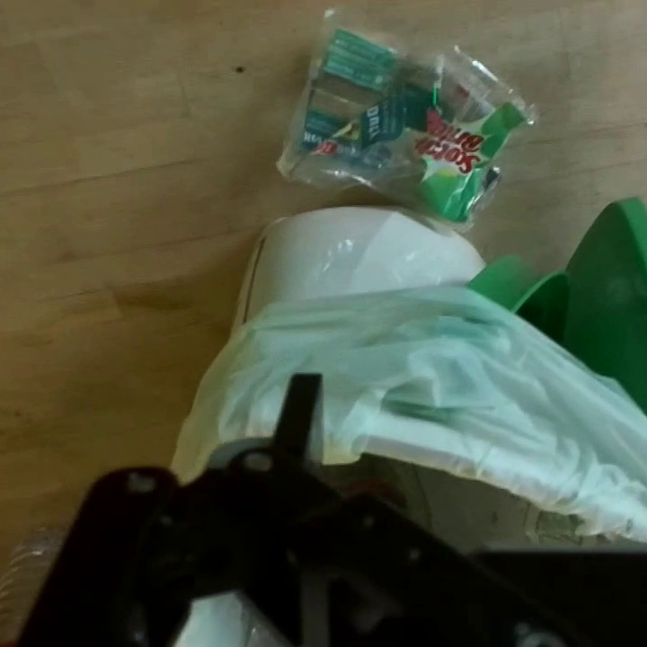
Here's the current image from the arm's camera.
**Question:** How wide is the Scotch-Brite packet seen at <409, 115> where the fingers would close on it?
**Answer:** The breadth of the Scotch-Brite packet seen at <409, 115> is about 77 millimetres.

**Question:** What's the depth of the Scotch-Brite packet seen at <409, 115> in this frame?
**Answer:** The distance from the camera to the Scotch-Brite packet seen at <409, 115> is 342 millimetres.

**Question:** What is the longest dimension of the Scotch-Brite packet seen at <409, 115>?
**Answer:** The longest visible dimension of the Scotch-Brite packet seen at <409, 115> is 111 millimetres.

